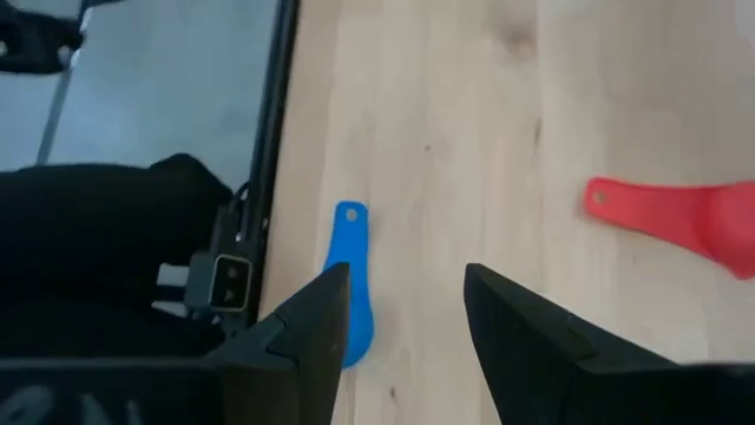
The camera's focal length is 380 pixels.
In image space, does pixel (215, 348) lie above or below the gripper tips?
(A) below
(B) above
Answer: A
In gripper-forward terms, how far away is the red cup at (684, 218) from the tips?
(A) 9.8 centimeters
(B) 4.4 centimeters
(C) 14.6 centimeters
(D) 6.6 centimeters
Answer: C
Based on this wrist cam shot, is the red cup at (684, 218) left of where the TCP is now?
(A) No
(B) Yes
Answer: A
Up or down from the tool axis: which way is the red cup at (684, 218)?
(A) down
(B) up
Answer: A
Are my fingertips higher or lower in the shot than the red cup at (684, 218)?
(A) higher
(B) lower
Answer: B
